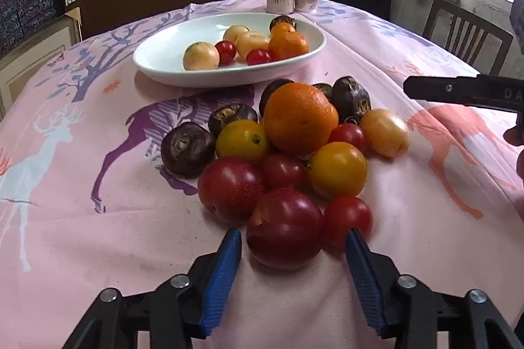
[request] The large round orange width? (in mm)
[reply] 44
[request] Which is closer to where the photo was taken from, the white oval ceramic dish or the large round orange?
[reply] large round orange
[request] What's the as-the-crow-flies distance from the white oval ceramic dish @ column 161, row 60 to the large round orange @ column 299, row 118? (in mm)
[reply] 258
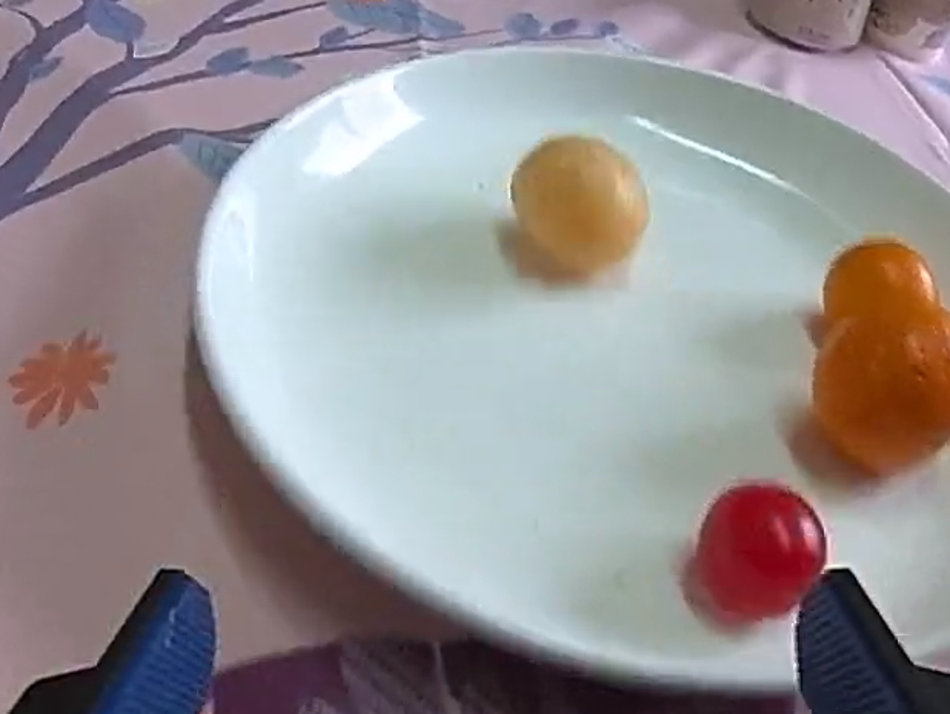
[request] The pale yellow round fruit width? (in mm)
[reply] 42
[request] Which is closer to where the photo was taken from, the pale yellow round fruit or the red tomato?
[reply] red tomato
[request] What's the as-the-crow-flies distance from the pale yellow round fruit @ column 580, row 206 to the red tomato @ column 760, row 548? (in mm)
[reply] 121
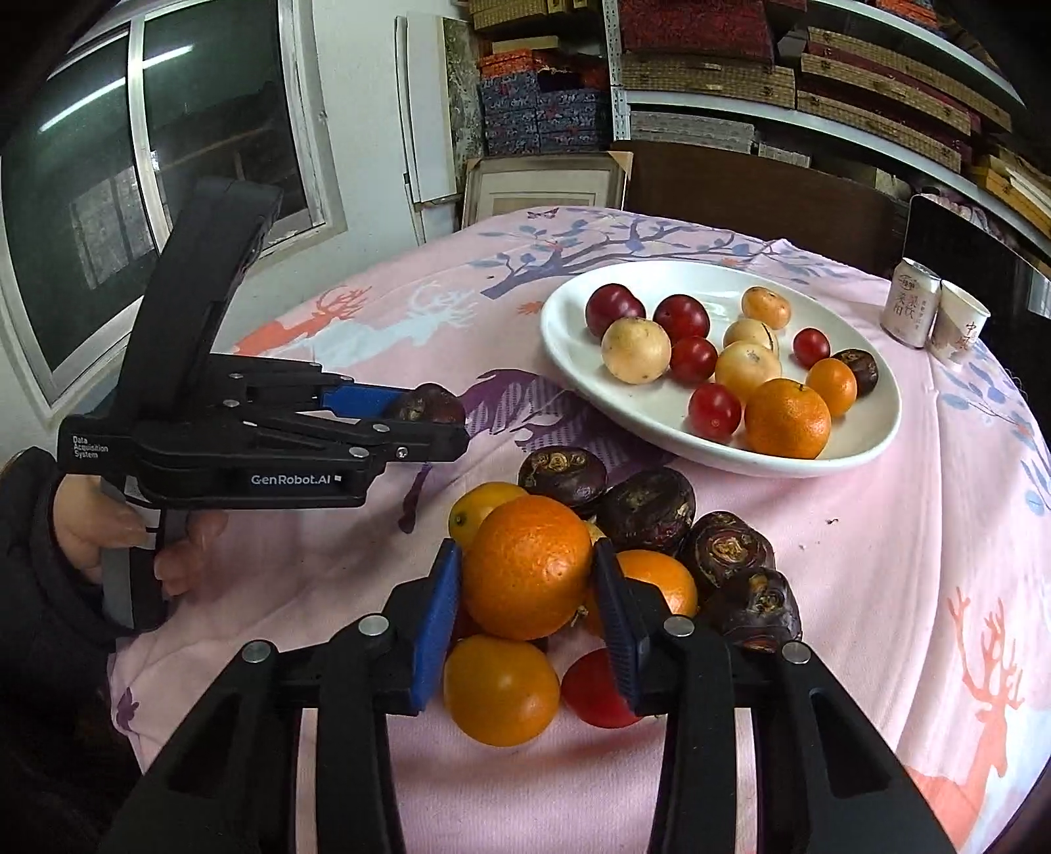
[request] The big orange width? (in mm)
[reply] 37
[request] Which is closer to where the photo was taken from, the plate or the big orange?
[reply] big orange
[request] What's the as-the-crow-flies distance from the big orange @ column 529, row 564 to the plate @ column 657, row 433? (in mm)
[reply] 94
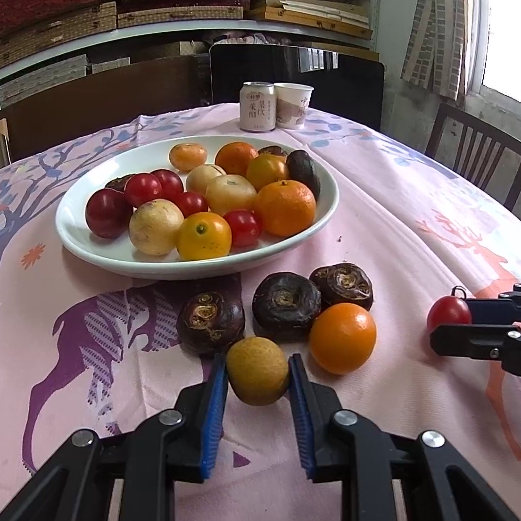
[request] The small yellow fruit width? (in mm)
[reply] 24
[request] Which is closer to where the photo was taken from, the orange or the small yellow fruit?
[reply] small yellow fruit
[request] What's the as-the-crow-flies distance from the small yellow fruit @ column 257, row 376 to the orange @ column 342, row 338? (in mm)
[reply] 53
